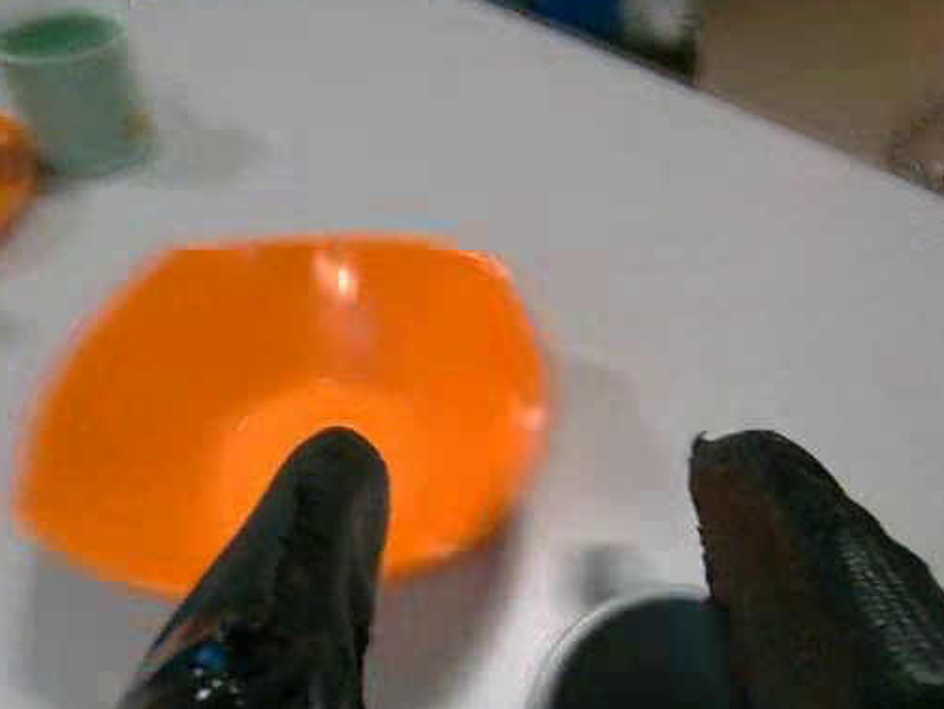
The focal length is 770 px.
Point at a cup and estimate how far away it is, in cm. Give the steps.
Position in the image: (64, 61)
Edge pixels: (20, 108), (133, 77)
Span in the image = √((133 − 20)² + (108 − 77)²) = 117 px
Real span ≈ 6.8 cm
Distance = focal length × real span ÷ span in the image = 770 × 6.8 ÷ 117 = 44.8 cm
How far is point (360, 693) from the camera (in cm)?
7.6
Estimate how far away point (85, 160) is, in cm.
48.3
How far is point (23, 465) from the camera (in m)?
0.262
